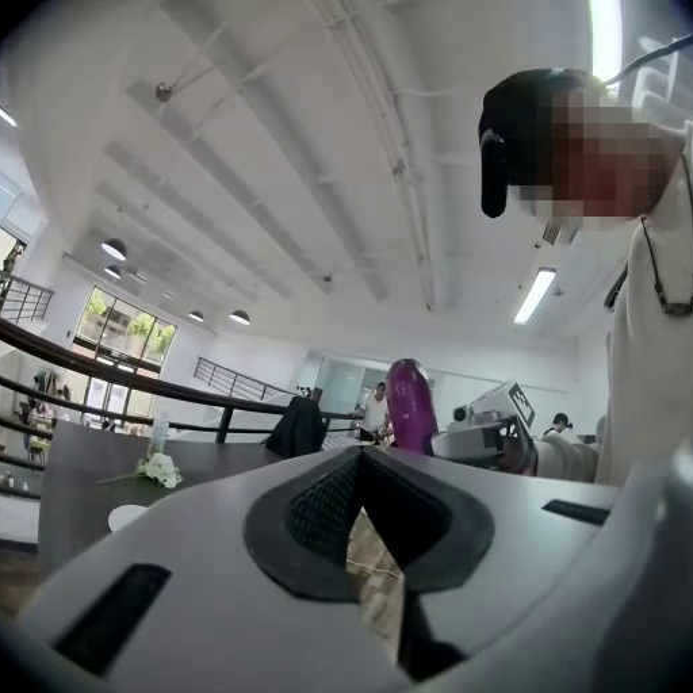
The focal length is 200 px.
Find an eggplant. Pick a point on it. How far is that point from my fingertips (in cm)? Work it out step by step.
Where the fingertips would meet: at (375, 439), depth ≈ 11.0 cm
Eggplant: at (408, 405), depth ≈ 17.8 cm
Ahead = object depth - fingertip depth = 17.8 - 11.0 = 6.8 cm
Right of the fingertips ≈ 3.4 cm
Down from the fingertips ≈ 0.1 cm
Straight-line distance = √(ahead² + right² + down²) = √(6.8² + 3.4² + 0.1²) = 7.6 cm
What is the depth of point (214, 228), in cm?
336.1
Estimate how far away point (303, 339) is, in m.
5.221
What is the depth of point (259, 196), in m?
2.656
